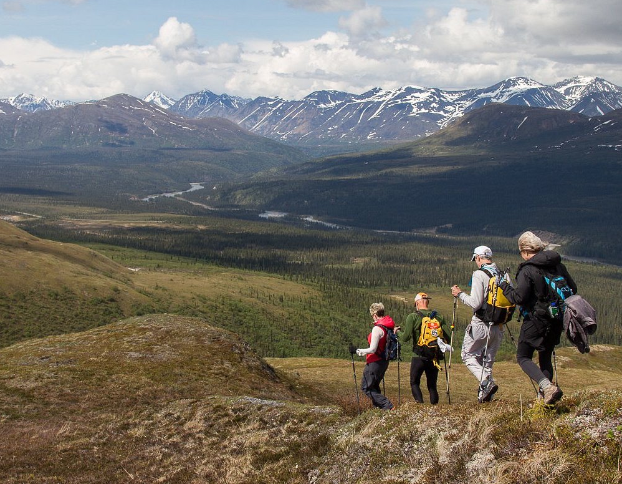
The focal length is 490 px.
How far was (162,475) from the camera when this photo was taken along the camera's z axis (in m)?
19.9

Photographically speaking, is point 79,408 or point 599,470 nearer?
point 599,470

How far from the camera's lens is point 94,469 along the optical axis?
70.0ft

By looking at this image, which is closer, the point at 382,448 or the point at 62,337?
the point at 382,448

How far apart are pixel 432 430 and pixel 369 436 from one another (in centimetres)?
269

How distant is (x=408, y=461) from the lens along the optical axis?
597 inches

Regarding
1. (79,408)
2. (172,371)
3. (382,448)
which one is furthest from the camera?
(172,371)

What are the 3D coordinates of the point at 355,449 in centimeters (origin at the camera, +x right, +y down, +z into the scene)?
(157, 728, 1756)

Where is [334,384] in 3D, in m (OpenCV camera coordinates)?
(2.68, 16.28, 56.84)

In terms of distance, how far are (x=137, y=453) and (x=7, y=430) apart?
998 centimetres

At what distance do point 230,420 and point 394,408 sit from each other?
944cm

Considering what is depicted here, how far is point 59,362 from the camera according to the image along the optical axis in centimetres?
4555

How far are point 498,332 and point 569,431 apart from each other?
5.96 m

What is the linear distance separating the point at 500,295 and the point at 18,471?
20876mm

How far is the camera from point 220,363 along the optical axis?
4739 centimetres

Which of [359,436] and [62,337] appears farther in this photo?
[62,337]

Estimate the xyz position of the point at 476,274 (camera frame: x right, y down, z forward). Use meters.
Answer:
(6.10, 1.20, 18.19)

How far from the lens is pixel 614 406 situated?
42.7 feet

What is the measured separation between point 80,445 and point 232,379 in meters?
19.1

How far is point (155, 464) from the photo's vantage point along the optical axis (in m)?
21.4

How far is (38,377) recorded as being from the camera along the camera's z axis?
3916 centimetres

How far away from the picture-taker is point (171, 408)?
3000cm

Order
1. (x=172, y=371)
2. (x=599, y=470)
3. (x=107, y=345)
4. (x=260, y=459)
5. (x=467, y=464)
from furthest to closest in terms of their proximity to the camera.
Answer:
(x=107, y=345) → (x=172, y=371) → (x=260, y=459) → (x=467, y=464) → (x=599, y=470)
